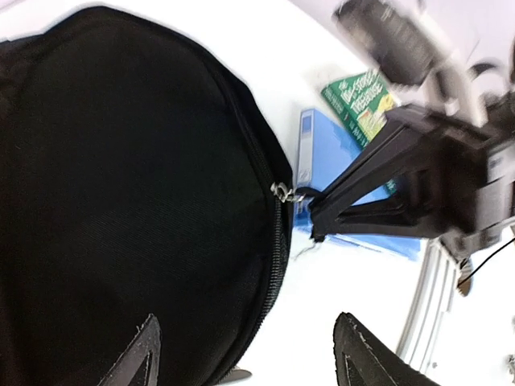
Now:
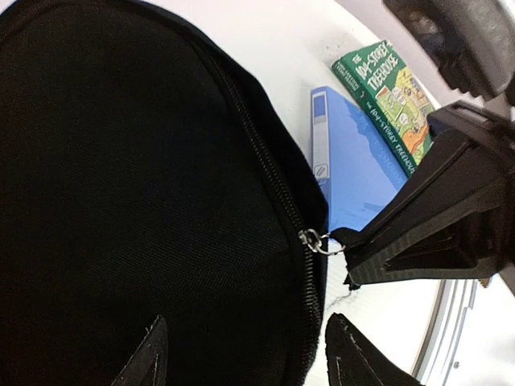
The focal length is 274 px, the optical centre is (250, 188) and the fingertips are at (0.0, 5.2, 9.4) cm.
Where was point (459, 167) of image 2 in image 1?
[394, 141]
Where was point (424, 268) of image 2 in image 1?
[375, 224]
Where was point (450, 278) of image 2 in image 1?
[399, 235]
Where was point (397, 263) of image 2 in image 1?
[352, 219]
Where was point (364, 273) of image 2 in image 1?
[323, 223]
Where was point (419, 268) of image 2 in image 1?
[370, 224]
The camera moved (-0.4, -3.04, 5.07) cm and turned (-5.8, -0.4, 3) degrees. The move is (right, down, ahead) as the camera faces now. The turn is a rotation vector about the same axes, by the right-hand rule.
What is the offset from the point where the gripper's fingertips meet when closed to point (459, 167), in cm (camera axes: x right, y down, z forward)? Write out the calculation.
In image 1: (394, 141)
Lens distortion: too large to triangulate
Depth: about 8.7 cm
Right of the camera: about 8.3 cm
Down from the camera: about -0.8 cm
From the fingertips = (right, down, depth) - fingertips = (8.3, -0.8, 8.7) - (0.0, 5.2, 9.4) = (8.3, -6.0, -0.7) cm
Between the fingers? no
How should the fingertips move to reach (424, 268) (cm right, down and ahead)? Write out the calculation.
In image 1: (375, 224)
Lens distortion: too large to triangulate
Depth: about 10.3 cm
Right of the camera: about 7.8 cm
Down from the camera: about 3.6 cm
From the fingertips = (right, down, depth) - fingertips = (7.8, 3.6, 10.3) - (0.0, 5.2, 9.4) = (7.8, -1.6, 0.9) cm
Between the fingers? no
